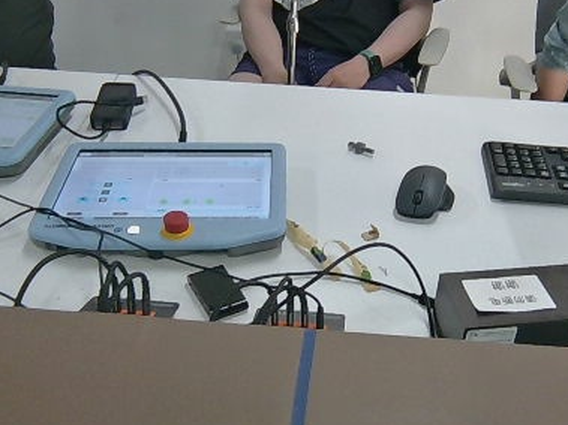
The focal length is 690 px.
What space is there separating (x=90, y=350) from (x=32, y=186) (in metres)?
0.45

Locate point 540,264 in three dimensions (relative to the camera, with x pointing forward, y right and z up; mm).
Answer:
(809, 305, -62)

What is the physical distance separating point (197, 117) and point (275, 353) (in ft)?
2.02

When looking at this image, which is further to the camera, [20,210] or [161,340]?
[20,210]

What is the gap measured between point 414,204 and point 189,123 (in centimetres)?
39.2

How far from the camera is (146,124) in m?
1.08

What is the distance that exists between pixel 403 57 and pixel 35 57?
87.1 centimetres

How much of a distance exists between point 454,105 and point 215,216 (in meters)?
0.51

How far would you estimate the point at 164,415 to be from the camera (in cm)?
50.6

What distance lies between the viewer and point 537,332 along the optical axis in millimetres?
640

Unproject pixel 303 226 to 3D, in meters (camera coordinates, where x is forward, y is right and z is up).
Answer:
(0.864, 0.024, -0.018)

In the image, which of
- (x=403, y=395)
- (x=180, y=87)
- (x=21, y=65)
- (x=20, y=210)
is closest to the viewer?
(x=403, y=395)

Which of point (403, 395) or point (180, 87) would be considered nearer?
point (403, 395)

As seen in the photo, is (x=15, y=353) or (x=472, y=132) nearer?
(x=15, y=353)

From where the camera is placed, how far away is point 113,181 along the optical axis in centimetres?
89.3

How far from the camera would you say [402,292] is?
30.03 inches

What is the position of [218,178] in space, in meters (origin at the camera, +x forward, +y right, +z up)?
(0.898, -0.084, 0.043)

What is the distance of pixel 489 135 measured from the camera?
3.468ft

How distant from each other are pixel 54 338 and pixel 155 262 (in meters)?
0.24

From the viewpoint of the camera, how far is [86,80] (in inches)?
47.05

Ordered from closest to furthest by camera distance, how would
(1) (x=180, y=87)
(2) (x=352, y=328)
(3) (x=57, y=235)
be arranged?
(2) (x=352, y=328) → (3) (x=57, y=235) → (1) (x=180, y=87)

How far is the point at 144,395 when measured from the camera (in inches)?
20.50

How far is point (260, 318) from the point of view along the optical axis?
0.63m
